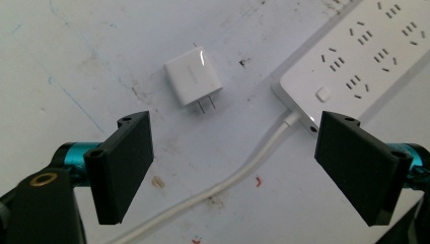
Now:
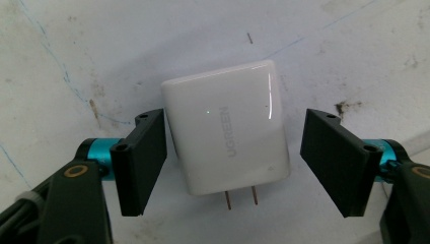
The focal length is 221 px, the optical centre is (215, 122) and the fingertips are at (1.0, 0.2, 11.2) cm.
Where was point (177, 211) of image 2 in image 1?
[182, 128]
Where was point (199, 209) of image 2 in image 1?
[191, 121]
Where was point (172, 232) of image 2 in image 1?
[182, 140]
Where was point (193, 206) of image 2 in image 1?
[187, 119]
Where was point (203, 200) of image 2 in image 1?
[189, 110]
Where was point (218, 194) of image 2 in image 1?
[195, 104]
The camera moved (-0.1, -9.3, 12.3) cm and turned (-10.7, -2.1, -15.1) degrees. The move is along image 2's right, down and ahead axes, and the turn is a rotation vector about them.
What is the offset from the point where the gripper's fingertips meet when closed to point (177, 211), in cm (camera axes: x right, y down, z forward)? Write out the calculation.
Same point in image 1: (182, 128)
Lens distortion: small
Without the rotation = (182, 128) rotated by (10.7, 2.1, 15.1) degrees = (195, 79)
Parallax in y = 79 - 211 = -132 px
Pixels from centre = 79 - 122 = -43 px
Depth = (focal length × move down - pixels from centre × move ahead) / parallax = (221 × (-9.3) - (-43) × 12.3) / (-132) = (-2055.3 - (-528.9)) / (-132) = -1526.4 / (-132) = 11.6 cm
Right of the camera = (x - centre x) × depth / focal length = (177 - 215) × 11.6 / 221 = -2.0 cm
Down from the camera = (y - centre y) × depth / focal length = (211 - 122) × 11.6 / 221 = 4.7 cm
From the fingertips = (right, down, depth) - fingertips = (-2.0, 4.7, 11.6) - (1.0, 0.2, 11.2) = (-3.0, 4.5, 0.4) cm
Between the fingers? no
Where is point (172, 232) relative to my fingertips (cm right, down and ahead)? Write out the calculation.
Same point in image 1: (182, 140)
Lens distortion: small
Without the rotation = (182, 140) rotated by (10.7, 2.1, 15.1) degrees = (192, 91)
Parallax in y = 91 - 232 = -141 px
Pixels from centre = 91 - 122 = -31 px
Depth = (focal length × move down - pixels from centre × move ahead) / parallax = (221 × (-9.3) - (-31) × 12.3) / (-141) = (-2055.3 - (-381.3)) / (-141) = -1674 / (-141) = 11.9 cm
Right of the camera = (x - centre x) × depth / focal length = (172 - 215) × 11.9 / 221 = -2.3 cm
Down from the camera = (y - centre y) × depth / focal length = (232 - 122) × 11.9 / 221 = 5.9 cm
From the fingertips = (right, down, depth) - fingertips = (-2.3, 5.9, 11.9) - (1.0, 0.2, 11.2) = (-3.3, 5.7, 0.7) cm
Between the fingers? no
